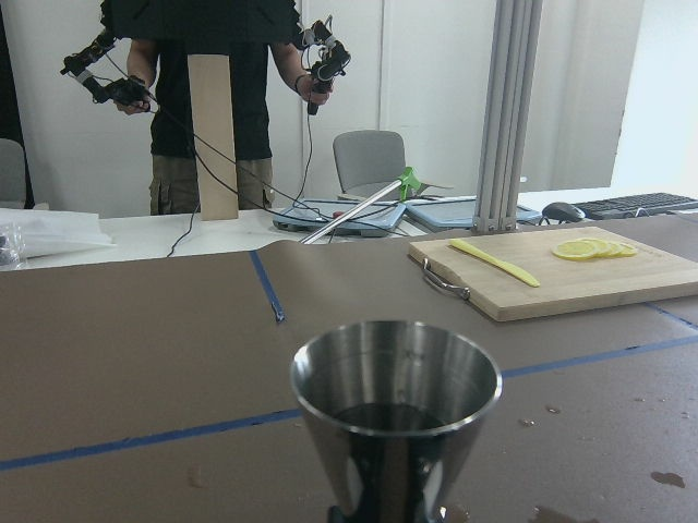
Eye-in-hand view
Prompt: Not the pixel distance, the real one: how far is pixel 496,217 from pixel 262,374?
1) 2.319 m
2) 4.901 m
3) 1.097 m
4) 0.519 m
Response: 4) 0.519 m

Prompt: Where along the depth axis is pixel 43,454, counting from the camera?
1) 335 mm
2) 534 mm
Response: 1) 335 mm

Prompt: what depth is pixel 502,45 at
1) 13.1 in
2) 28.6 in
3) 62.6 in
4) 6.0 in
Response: 2) 28.6 in

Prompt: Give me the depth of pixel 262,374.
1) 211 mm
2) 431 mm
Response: 2) 431 mm

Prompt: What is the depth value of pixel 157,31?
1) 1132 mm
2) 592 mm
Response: 1) 1132 mm

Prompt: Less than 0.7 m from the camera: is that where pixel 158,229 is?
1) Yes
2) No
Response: 2) No

